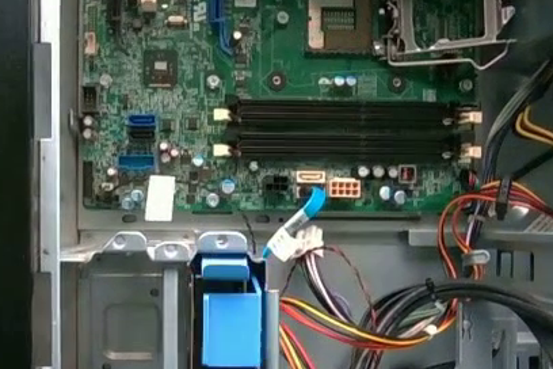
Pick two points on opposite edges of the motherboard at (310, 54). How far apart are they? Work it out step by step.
Actual size ≈ 23.5 cm
Edge pixels: (81, 52), (474, 56)
Apparent size = √((474 − 81)² + (56 − 52)²) = 393 px
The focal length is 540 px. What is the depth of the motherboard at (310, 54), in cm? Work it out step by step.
Distance from the camera = focal length × actual size / apparent size = 540 × 23.5 / 393 = 32.3 cm
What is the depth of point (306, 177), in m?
0.33
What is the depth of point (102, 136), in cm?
32.6
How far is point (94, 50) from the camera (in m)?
0.32
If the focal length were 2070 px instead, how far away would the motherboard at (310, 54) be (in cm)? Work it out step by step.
Distance from the camera = focal length × actual size / apparent size = 2070 × 23.5 / 393 = 123.8 cm
